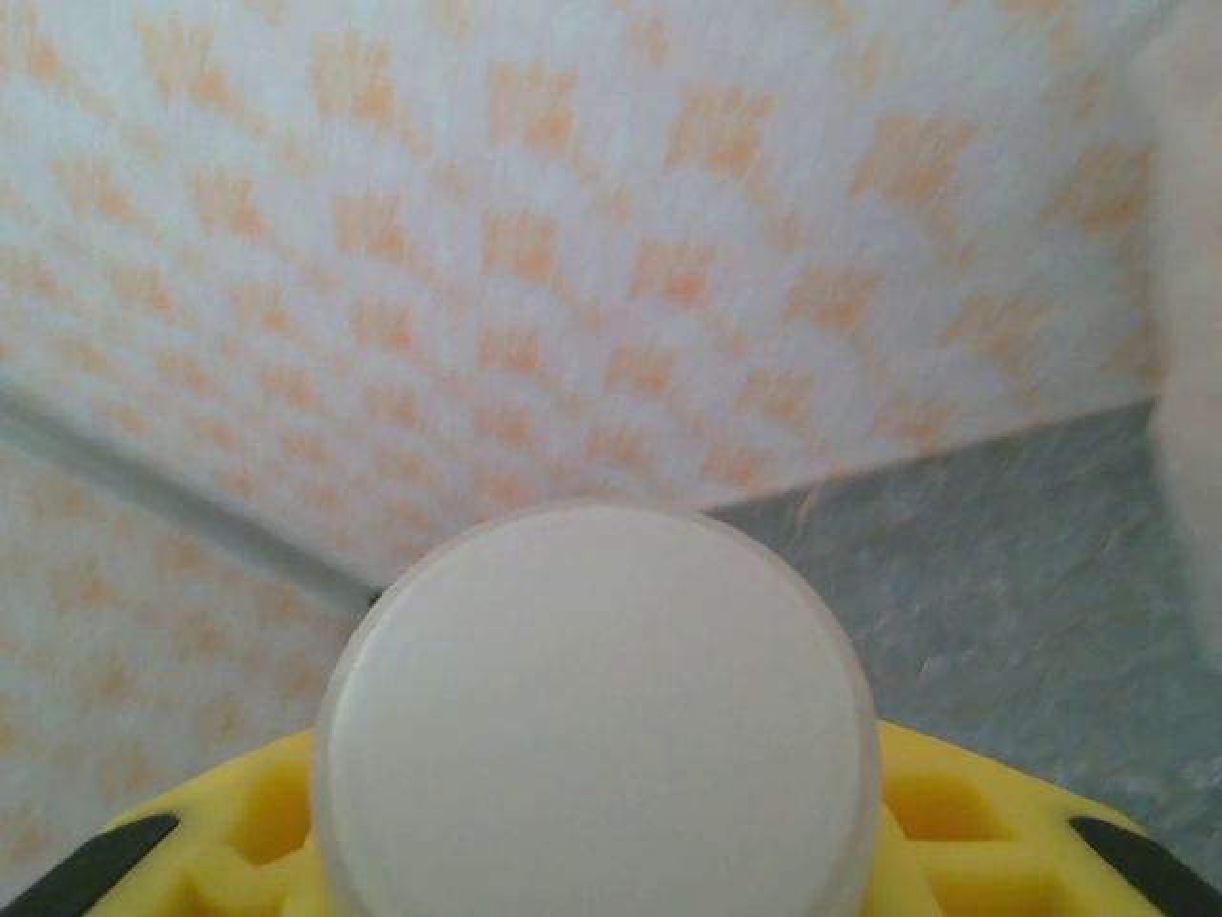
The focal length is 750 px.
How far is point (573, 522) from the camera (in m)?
0.066
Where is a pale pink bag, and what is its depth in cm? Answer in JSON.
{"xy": [1180, 62], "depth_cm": 30.4}
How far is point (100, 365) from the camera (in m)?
0.645
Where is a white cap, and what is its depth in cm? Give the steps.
Position in the image: (600, 711)
Edge pixels: (321, 709), (871, 709)
Apparent size = 871 − 321 = 550 px
Physical size ≈ 4.3 cm
Depth = focal length × physical size / apparent size = 750 × 4.3 / 550 = 5.9 cm
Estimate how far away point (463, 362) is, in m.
0.550
